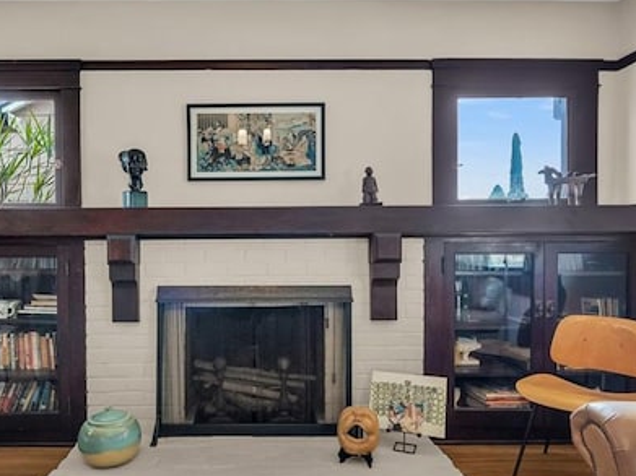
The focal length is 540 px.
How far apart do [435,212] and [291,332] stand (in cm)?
98

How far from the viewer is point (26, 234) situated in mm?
2605

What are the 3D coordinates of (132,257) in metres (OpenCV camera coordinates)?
(-0.97, 0.10, 2.72)

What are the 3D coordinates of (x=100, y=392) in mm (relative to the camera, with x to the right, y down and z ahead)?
(-1186, 839, 2785)

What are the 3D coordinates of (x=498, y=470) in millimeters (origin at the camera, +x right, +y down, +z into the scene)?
(850, 1114, 2667)

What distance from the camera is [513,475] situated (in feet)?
8.39

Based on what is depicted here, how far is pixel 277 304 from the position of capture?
2854 mm

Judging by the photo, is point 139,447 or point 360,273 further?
point 360,273

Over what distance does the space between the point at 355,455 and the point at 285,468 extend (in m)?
0.34

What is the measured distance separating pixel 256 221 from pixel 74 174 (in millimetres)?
1210

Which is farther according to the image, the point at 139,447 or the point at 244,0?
the point at 244,0

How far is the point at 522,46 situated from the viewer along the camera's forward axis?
342 cm

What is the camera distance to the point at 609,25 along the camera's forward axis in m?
3.48

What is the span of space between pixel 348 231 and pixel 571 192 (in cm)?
132

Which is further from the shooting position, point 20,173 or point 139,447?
point 20,173

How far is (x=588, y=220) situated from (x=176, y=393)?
2.32 meters

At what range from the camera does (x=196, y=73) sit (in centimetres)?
317

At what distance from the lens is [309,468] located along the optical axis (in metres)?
2.42

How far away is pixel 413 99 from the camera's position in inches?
131

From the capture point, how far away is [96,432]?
7.60 feet

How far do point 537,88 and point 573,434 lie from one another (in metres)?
2.31
